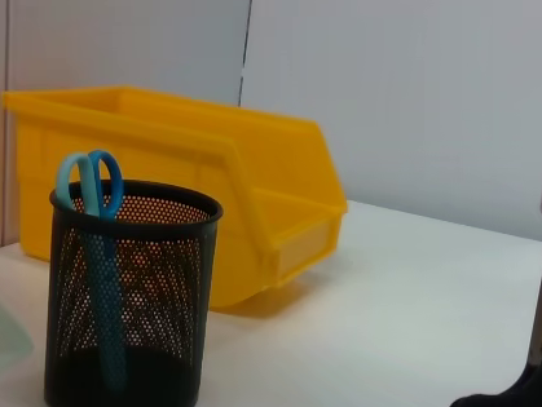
By my estimate, the spot at pixel <163, 304> is 14 inches from the camera.
Depth comparison of the spot at pixel <261, 39> and the spot at pixel <25, 27>: the farther is the spot at pixel <261, 39>.
The range from the camera to the spot at pixel <422, 224> is 33 inches.
The spot at pixel <269, 118> lies at roughly 24 inches from the camera.
The spot at pixel <441, 184> appears at a camera distance of 35 inches.
